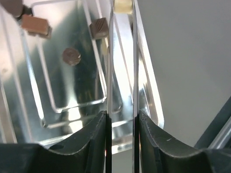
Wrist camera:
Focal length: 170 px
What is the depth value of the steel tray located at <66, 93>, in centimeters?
Roughly 27.8 cm.
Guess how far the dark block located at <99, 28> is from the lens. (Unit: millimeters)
Its depth is about 286 mm.
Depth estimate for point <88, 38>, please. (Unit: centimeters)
Estimated at 28.9 cm.
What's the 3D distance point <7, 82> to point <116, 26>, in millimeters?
Approximately 196 mm.
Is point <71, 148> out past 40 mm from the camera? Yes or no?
yes
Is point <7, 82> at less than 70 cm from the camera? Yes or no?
yes
